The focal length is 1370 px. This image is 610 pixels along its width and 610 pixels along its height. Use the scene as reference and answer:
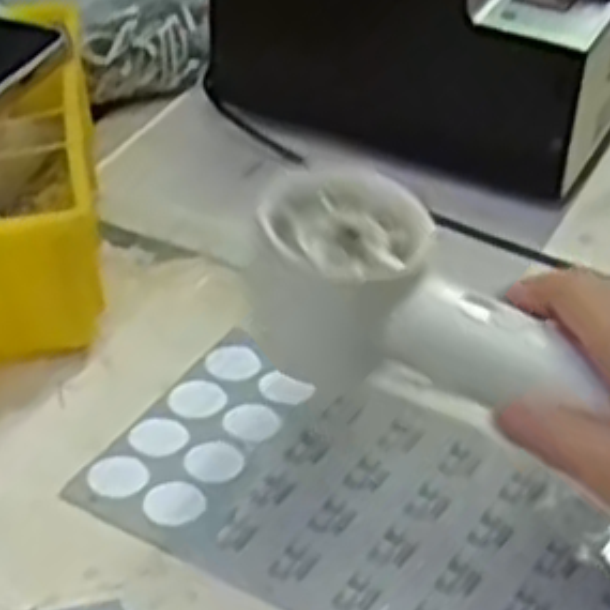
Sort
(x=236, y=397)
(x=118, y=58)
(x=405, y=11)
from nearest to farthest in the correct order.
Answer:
(x=236, y=397) < (x=405, y=11) < (x=118, y=58)

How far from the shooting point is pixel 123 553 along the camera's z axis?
45.9cm

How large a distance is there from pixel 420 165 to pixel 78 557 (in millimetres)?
270

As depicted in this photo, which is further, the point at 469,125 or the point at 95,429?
the point at 469,125

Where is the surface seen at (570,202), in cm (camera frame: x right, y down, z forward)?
(11.8, -4.5, 62.0)

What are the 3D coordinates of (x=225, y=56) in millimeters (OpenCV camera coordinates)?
(-37, -116, 654)

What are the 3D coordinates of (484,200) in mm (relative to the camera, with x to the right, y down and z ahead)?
(81, -47, 631)

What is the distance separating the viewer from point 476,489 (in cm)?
48.4

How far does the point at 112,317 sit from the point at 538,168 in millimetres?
200

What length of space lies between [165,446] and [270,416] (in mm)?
41

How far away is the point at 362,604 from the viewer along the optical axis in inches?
17.50

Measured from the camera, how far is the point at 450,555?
461 mm

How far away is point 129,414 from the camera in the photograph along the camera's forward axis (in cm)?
51.5

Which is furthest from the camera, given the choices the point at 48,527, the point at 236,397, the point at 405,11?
the point at 405,11

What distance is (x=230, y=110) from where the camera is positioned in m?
0.66

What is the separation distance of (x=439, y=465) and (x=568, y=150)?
0.587 ft

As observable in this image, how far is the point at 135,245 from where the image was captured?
1.962 feet

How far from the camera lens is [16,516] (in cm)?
47.2

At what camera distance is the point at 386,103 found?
631 mm

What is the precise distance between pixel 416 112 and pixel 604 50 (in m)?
0.09

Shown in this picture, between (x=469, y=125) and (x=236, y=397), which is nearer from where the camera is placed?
(x=236, y=397)

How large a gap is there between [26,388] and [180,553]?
105 millimetres
